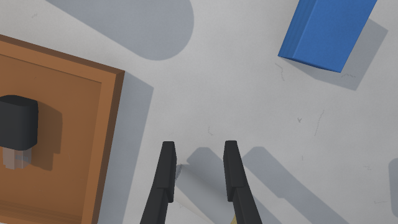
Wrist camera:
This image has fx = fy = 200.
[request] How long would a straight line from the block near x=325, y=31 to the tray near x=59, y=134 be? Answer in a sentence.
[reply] The distance separating the block near x=325, y=31 and the tray near x=59, y=134 is roughly 16.2 cm.
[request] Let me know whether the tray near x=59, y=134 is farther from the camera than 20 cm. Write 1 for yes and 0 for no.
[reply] 0
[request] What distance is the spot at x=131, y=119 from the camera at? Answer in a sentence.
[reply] The camera sees the spot at x=131, y=119 at a depth of 12.8 cm.
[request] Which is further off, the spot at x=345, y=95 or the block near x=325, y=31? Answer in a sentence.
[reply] When the spot at x=345, y=95 and the block near x=325, y=31 are compared by camera distance, the farther is the spot at x=345, y=95.
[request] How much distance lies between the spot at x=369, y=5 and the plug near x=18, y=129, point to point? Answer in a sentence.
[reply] Taking depth into account, the spot at x=369, y=5 and the plug near x=18, y=129 are 19.1 cm apart.
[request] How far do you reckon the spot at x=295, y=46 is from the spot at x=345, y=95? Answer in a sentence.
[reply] The estimated distance from the spot at x=345, y=95 to the spot at x=295, y=46 is 5.7 cm.
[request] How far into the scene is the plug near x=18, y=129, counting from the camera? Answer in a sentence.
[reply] The camera sees the plug near x=18, y=129 at a depth of 11.2 cm.
